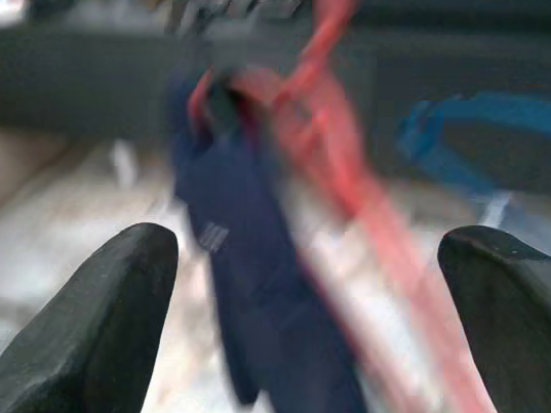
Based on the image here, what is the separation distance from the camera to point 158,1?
1.051 metres

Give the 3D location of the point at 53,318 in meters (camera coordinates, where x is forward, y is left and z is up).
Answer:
(0.062, 0.033, -0.017)

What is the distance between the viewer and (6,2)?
107.9 cm

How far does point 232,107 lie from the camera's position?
221 millimetres

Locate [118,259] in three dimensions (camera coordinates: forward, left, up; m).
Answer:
(0.075, 0.028, -0.010)

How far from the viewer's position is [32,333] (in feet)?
0.199

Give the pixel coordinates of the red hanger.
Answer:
[351, 175]

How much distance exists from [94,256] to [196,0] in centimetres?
108.0

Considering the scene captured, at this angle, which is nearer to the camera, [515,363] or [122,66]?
[515,363]

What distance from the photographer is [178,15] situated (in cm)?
90.3

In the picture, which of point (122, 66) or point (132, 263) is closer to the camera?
point (132, 263)

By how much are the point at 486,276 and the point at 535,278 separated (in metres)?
0.012

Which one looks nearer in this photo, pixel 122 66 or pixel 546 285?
pixel 546 285

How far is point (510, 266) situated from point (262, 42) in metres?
0.854

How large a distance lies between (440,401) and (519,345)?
0.875 meters

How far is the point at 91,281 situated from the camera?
0.070 meters

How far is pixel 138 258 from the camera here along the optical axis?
78 millimetres

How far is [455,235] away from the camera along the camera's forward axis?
0.094 metres
